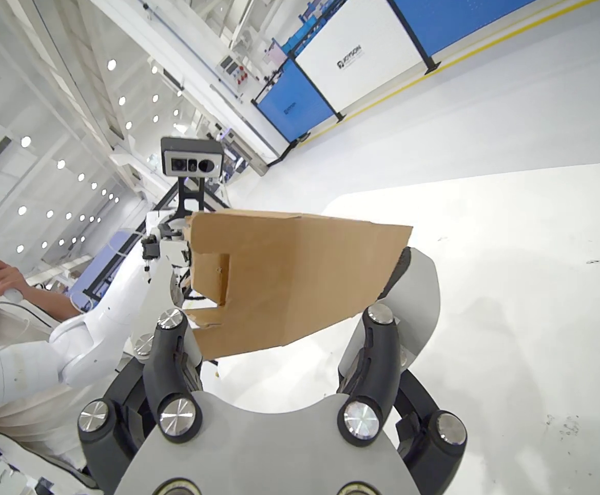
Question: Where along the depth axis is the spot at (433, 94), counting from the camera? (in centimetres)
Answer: 219.5 cm from the camera.

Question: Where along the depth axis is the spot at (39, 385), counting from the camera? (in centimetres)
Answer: 36.6 cm from the camera.

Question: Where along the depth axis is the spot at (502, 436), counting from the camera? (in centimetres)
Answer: 21.9 cm from the camera.

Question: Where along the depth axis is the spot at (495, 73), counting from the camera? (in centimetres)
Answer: 173.1 cm from the camera.

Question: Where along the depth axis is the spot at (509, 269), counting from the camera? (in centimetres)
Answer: 30.7 cm from the camera.

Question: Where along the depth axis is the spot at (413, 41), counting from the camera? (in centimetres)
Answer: 241.1 cm from the camera.

